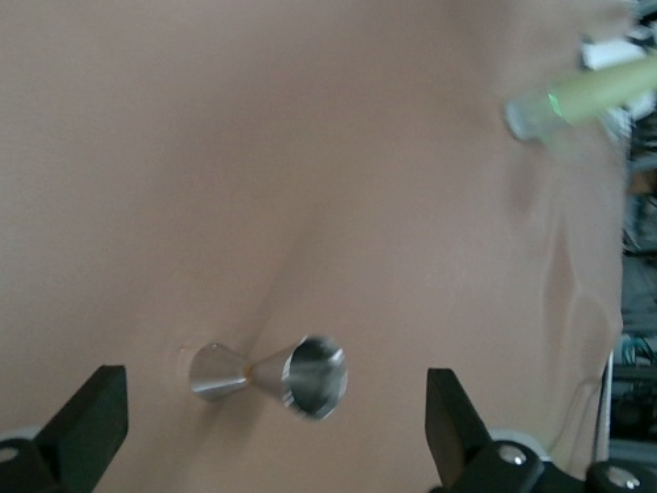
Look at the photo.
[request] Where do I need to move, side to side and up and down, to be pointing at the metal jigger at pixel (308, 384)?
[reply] right: 9 millimetres, down: 80 millimetres
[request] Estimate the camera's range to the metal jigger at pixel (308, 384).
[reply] 325 millimetres
